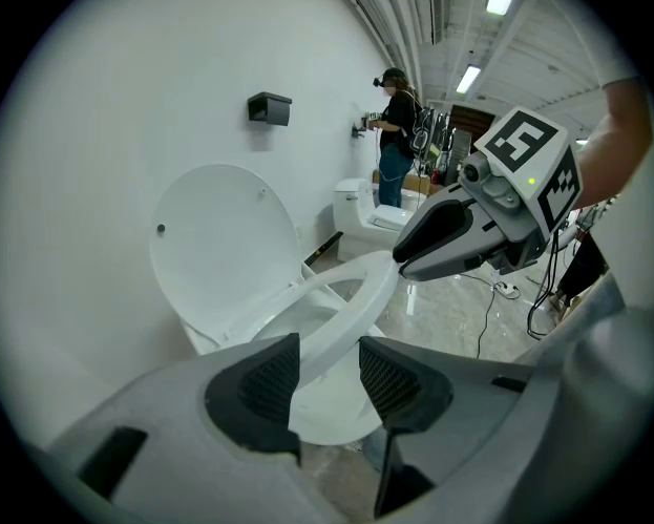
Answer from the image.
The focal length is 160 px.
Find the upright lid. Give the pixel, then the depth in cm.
(219, 244), 33.0 cm
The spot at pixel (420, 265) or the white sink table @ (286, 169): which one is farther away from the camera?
not in view
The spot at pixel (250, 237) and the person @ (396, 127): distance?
approx. 133.3 cm
